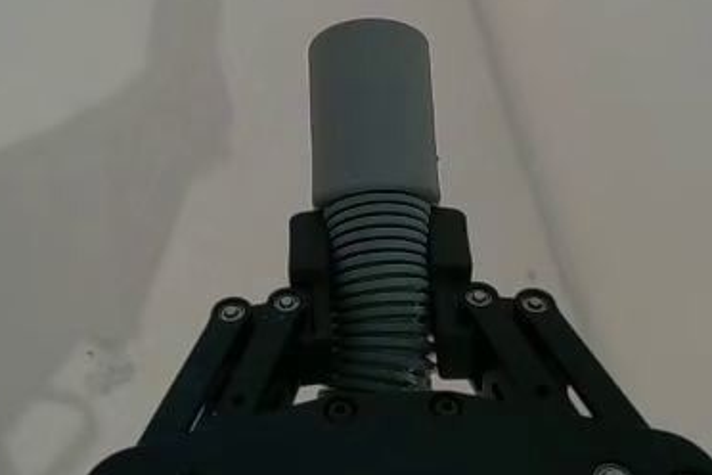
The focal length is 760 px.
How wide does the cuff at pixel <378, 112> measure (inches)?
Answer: 1.1
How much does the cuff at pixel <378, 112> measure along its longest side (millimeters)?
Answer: 39
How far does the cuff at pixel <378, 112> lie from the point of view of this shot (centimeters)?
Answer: 16.6
